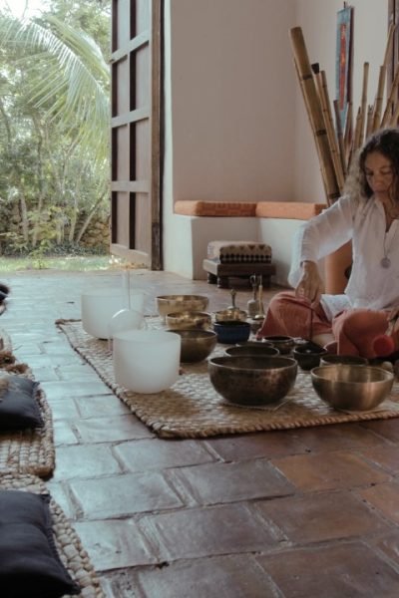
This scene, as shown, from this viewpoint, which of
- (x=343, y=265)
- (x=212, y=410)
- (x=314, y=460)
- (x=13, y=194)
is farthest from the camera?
(x=13, y=194)

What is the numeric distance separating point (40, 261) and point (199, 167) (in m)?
3.03

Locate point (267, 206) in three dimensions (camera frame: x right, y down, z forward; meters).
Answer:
(0.47, -0.64, 5.27)

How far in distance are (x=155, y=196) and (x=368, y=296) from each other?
133 inches

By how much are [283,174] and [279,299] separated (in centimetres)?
316

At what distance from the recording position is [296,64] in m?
3.76

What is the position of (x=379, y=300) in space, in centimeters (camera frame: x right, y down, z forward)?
(62, 1, 260)

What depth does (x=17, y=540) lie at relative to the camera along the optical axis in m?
1.08

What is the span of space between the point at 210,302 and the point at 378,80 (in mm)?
1612

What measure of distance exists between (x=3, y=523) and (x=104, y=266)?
23.1 ft

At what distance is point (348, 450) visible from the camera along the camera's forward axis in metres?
1.74

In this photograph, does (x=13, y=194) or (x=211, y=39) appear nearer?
(x=211, y=39)

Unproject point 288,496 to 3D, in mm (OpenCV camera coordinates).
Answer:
(172, 382, 1467)

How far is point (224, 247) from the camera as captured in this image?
192 inches

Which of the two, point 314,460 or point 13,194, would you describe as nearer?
point 314,460

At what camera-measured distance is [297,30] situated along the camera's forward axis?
146 inches

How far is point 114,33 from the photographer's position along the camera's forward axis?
257 inches

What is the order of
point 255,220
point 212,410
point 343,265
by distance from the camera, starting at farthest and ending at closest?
point 255,220
point 343,265
point 212,410

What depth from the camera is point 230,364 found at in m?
2.14

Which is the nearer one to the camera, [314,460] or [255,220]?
[314,460]

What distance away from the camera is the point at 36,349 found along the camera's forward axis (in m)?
2.80

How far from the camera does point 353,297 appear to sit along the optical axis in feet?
8.84

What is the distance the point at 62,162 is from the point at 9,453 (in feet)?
27.0
